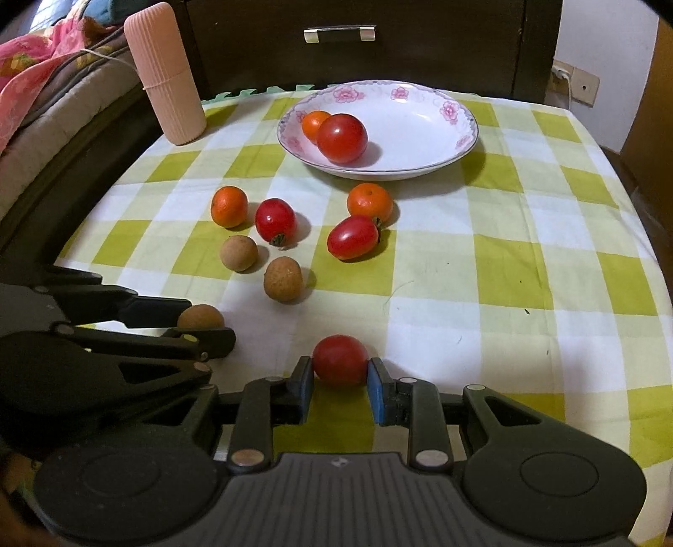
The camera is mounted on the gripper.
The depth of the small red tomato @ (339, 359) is 14.0 centimeters.
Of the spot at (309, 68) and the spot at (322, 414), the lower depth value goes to the spot at (322, 414).
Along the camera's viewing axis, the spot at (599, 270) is 18.2 centimeters out.
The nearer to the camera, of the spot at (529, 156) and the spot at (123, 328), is the spot at (123, 328).
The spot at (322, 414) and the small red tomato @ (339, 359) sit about 4.2 centimeters from each other.
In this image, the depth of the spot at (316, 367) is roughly 14.4 centimeters.
